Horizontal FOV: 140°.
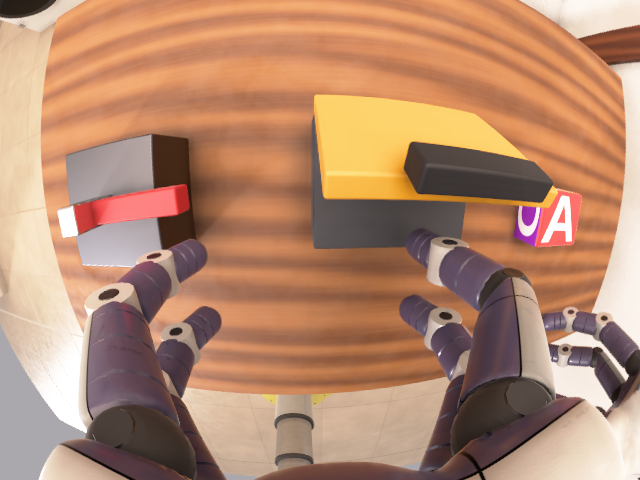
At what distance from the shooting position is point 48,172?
23.4 cm

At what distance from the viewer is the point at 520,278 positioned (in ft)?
0.320

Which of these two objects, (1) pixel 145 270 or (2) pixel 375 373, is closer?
(1) pixel 145 270

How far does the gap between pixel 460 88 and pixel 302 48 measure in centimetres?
19.0

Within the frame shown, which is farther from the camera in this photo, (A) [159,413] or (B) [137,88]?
(B) [137,88]

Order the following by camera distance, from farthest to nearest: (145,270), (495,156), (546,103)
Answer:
1. (546,103)
2. (145,270)
3. (495,156)

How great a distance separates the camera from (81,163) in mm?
171

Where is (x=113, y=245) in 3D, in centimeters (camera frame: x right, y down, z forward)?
(-19.9, 0.5, 19.8)

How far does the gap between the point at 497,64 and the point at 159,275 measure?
16.85 inches

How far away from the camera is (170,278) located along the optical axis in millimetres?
141

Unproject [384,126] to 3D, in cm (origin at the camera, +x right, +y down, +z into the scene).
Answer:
(3.9, -6.8, 14.5)

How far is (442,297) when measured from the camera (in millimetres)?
331

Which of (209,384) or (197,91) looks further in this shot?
(209,384)

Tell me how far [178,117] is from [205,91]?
0.042m

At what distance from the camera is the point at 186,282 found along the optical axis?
0.300 m

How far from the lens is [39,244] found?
0.980 metres

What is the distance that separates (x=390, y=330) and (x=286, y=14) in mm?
418

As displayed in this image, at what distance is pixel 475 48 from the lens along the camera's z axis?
231mm

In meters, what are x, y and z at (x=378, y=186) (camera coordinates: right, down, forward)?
(0.026, -0.024, 0.112)

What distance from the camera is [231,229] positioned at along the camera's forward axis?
0.284 meters

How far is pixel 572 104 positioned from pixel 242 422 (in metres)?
2.139

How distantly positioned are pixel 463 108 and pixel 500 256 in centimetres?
21.3

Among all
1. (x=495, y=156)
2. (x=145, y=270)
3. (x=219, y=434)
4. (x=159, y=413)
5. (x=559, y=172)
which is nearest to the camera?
(x=159, y=413)
